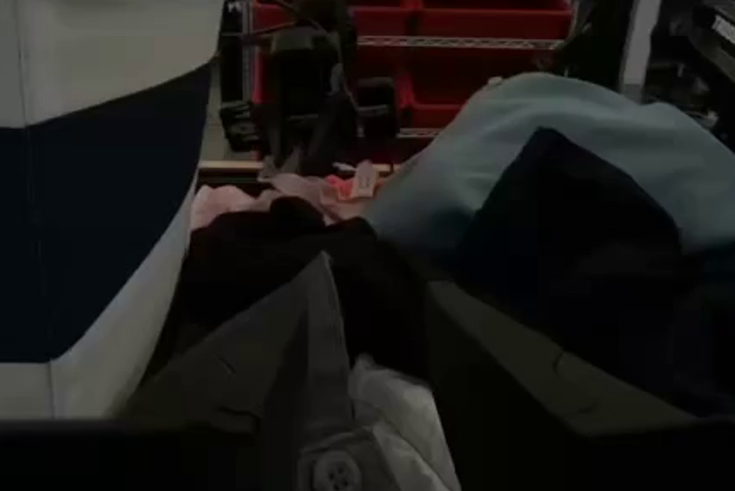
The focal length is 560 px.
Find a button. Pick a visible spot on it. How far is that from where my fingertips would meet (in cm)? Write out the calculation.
Where the fingertips would meet: at (373, 309), depth ≈ 11.0 cm
Button: at (339, 478), depth ≈ 18.0 cm
Forward = object depth − fingertip depth = 18.0 − 11.0 = 7.0 cm
Right of the fingertips ≈ -0.5 cm
Down from the fingertips ≈ 6.7 cm
Straight-line distance = √(forward² + right² + down²) = √(7.0² + (-0.5)² + 6.7²) = 9.7 cm
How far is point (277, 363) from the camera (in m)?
0.071
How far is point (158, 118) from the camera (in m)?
0.185
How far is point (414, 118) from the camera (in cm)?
228.4
